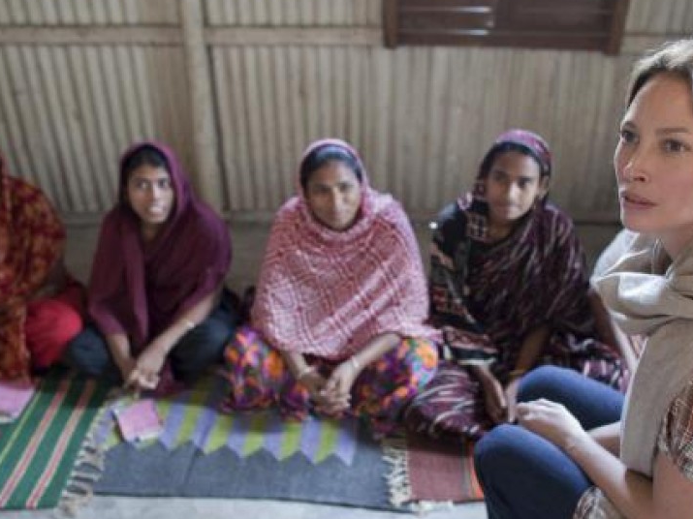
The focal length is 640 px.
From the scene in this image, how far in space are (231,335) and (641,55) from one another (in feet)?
7.71

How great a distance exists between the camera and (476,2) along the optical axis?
2949 millimetres

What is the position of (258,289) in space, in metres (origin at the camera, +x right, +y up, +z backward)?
(-0.32, -0.11, -2.33)

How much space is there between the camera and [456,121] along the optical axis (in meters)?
3.30

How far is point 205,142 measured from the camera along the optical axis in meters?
3.38

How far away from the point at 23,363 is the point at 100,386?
29cm

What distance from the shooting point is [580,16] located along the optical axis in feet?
9.66

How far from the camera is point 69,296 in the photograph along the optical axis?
253 cm

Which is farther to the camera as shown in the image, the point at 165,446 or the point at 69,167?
the point at 69,167

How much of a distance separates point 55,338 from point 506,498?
1.76 metres

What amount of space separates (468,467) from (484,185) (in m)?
0.92

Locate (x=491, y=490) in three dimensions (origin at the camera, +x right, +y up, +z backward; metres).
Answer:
(0.31, -0.49, -1.33)

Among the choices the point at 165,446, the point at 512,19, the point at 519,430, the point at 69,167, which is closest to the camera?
the point at 519,430

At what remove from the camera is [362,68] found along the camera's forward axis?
3196mm

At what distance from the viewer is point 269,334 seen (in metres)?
2.24

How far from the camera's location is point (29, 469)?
2030mm

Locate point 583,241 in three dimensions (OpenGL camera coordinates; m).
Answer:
(1.29, 0.10, -3.39)

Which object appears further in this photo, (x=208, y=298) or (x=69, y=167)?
(x=69, y=167)

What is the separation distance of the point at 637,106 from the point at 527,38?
219cm

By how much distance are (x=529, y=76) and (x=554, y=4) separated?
1.17 feet

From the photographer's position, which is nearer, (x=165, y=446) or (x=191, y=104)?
(x=165, y=446)

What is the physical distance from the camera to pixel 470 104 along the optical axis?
3.25 meters

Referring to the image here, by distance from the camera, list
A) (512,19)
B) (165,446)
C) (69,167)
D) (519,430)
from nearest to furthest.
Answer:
(519,430) → (165,446) → (512,19) → (69,167)
